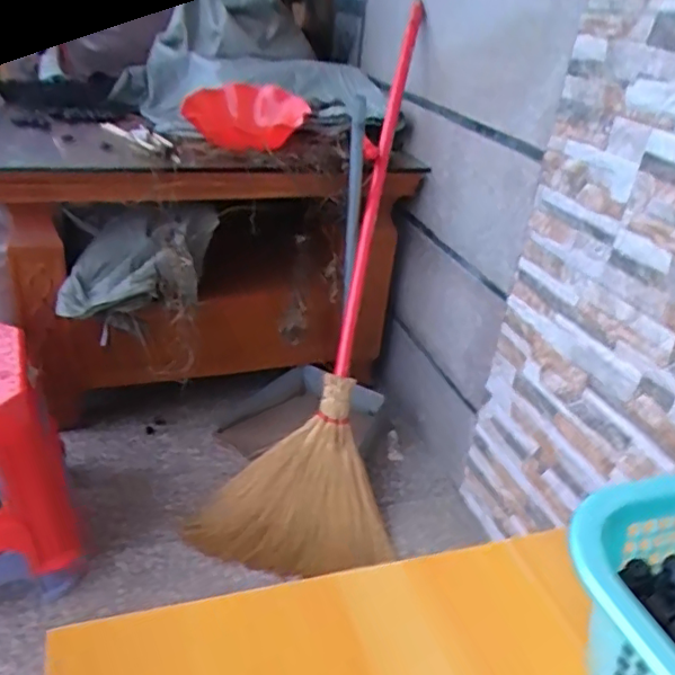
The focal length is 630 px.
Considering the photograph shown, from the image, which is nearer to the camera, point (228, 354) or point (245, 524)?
point (245, 524)

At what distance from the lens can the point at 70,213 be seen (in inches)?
41.70

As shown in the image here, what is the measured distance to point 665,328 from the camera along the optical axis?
72.8 centimetres

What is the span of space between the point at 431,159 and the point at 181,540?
0.819m

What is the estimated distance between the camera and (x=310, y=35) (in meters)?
1.715

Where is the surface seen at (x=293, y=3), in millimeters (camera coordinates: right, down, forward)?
(-113, -860, 1630)

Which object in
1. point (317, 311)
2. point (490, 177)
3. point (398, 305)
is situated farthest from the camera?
point (398, 305)

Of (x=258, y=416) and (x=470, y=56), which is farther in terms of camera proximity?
(x=258, y=416)

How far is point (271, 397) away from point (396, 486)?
33.7 centimetres

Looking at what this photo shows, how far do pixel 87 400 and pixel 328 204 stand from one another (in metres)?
0.606

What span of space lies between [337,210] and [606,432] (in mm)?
630

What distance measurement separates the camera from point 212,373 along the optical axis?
1295 mm

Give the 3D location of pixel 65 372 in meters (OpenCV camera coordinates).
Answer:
(-0.512, 0.066, 1.193)

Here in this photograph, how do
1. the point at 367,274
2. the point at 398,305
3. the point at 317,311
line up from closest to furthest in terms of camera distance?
the point at 367,274, the point at 317,311, the point at 398,305

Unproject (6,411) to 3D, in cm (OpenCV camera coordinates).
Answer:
(-43.0, 9.7, 82.2)

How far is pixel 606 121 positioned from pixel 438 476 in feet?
2.407

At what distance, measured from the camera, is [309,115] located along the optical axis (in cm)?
123.6

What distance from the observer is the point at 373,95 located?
129.9 centimetres

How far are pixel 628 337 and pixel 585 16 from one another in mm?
417

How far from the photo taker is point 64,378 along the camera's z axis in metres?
1.203

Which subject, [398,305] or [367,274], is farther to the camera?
[398,305]

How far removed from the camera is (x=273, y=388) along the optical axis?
136.1cm

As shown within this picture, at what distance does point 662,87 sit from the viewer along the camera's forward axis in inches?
27.68
